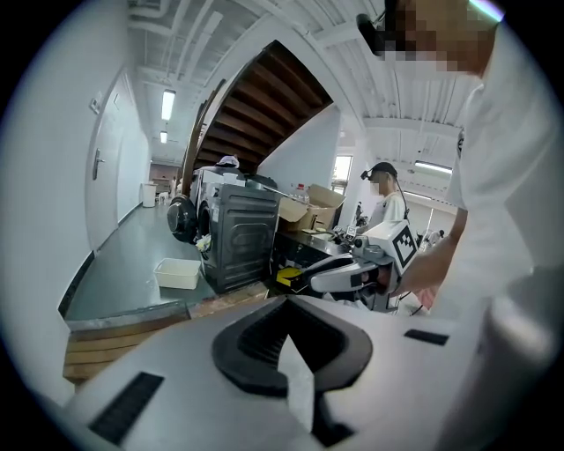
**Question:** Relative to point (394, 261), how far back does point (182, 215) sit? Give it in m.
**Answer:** Estimated 0.935 m.

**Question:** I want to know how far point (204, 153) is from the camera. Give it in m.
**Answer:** It's about 2.033 m away.

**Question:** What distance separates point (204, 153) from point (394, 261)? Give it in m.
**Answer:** Looks like 2.827 m.

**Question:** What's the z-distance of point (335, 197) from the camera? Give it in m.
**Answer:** Somewhere near 1.674 m.

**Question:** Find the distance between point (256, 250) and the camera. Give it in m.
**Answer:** Point (256, 250) sits about 1.118 m away.

